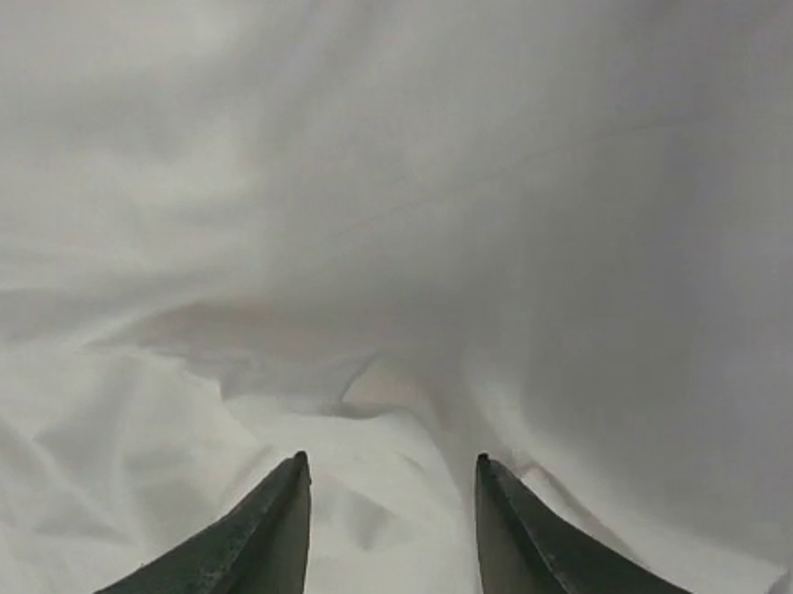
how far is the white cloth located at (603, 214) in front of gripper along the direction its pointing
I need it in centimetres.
5.5

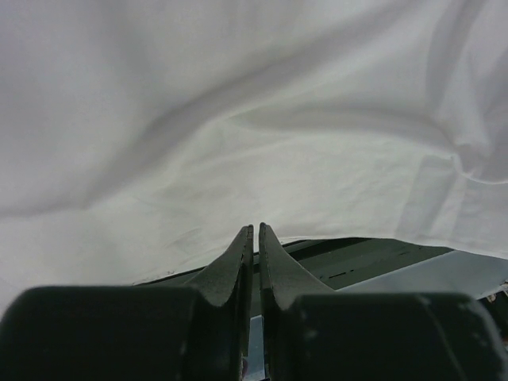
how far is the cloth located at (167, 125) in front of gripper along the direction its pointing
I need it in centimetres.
5.2

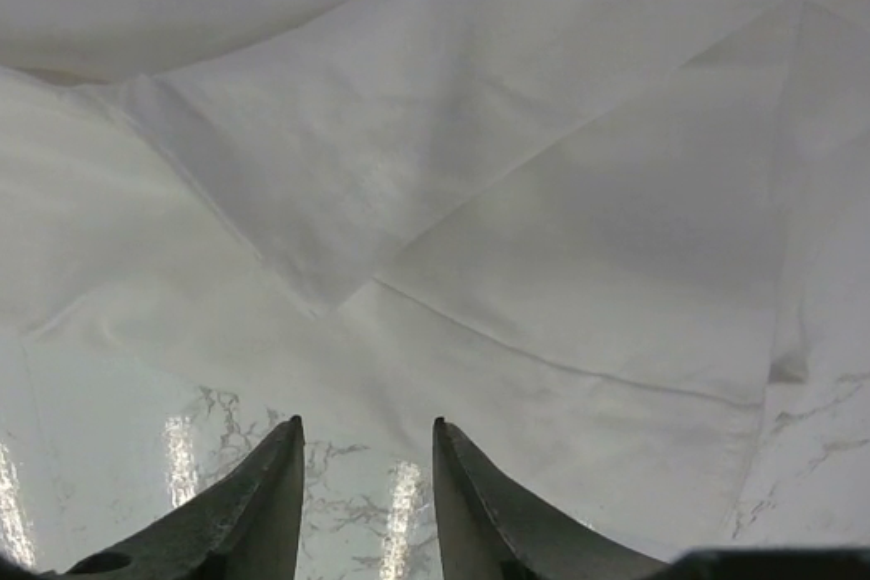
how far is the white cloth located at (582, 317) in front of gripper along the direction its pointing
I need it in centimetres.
5.9

